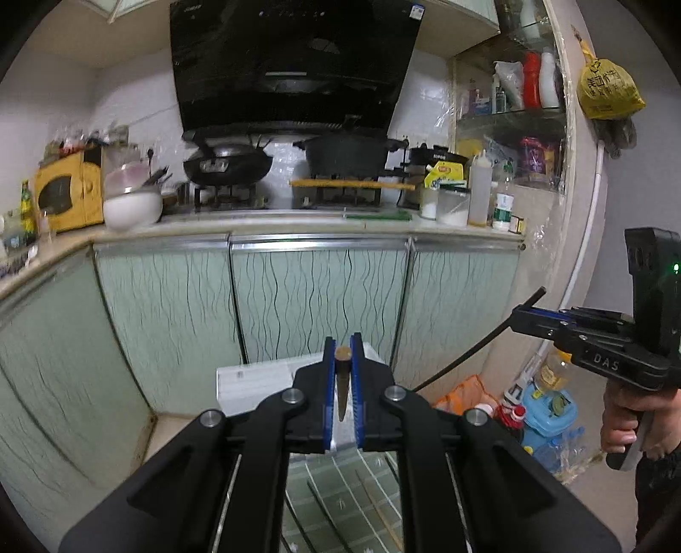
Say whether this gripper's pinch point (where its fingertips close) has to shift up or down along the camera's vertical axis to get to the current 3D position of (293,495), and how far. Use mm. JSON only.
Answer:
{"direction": "down", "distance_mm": 302}

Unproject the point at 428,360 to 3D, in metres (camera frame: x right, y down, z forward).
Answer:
(0.296, 0.265, 0.815)

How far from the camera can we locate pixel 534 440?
0.58m

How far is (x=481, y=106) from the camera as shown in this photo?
0.85 metres

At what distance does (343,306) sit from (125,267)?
619mm

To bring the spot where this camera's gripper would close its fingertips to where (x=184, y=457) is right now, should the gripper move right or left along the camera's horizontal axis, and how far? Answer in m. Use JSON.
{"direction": "left", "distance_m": 0.040}

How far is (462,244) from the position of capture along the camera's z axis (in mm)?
669

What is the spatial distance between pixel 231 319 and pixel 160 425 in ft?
2.14

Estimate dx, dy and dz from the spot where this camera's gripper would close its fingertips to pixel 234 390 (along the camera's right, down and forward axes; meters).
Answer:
(-0.136, 0.105, 0.168)

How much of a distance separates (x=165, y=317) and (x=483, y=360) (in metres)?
1.12

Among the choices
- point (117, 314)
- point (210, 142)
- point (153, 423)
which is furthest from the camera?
point (210, 142)

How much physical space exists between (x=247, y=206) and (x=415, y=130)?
34.25 inches

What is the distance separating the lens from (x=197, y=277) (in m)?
0.59

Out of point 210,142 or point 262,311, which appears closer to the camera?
point 262,311

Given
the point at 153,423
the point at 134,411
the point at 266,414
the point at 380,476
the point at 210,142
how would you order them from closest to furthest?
the point at 266,414
the point at 380,476
the point at 134,411
the point at 153,423
the point at 210,142

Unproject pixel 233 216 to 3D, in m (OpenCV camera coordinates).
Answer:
(-0.275, -0.170, 0.624)

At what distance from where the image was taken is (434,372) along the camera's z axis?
2.771ft

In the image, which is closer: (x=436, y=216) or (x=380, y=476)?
(x=380, y=476)

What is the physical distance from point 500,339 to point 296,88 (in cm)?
122.5

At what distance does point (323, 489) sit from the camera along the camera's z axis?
0.32 meters

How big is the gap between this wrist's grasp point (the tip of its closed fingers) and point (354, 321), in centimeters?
59.2

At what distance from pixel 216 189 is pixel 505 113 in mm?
1095

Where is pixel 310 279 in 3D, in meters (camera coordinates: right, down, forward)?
(-0.073, -0.005, 0.647)

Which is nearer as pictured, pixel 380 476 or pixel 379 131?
pixel 380 476

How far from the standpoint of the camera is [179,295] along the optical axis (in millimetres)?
596

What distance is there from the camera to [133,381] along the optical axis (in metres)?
0.67

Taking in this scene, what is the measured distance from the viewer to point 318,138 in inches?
29.67
